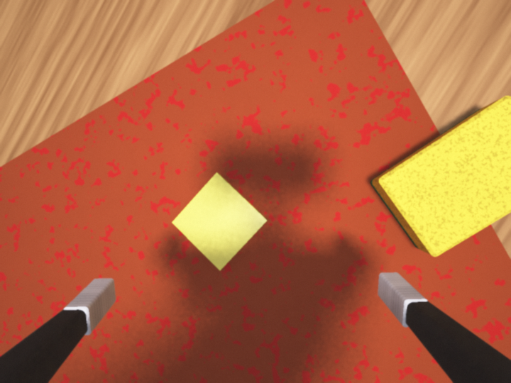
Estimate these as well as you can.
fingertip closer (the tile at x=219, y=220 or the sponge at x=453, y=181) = The tile.
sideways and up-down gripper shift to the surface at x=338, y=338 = Right by 3 inches, down by 3 inches.
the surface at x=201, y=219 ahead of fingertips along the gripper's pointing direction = 5 inches.
